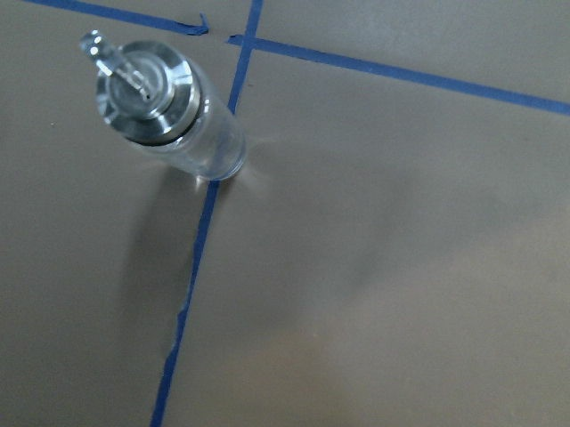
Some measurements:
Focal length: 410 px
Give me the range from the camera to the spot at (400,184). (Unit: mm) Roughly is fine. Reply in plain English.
Looks like 368 mm.
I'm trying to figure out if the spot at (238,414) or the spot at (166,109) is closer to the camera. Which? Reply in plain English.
The spot at (166,109) is in front.
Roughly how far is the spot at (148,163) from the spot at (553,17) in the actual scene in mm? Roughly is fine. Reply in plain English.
Roughly 386 mm in a straight line.
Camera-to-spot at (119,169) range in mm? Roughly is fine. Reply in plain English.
Estimated at 378 mm.
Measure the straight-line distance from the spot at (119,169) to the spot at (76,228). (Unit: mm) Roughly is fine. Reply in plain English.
About 68 mm.
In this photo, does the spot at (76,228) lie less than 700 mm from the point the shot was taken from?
Yes.
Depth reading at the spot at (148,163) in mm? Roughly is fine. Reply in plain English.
Looks like 377 mm.
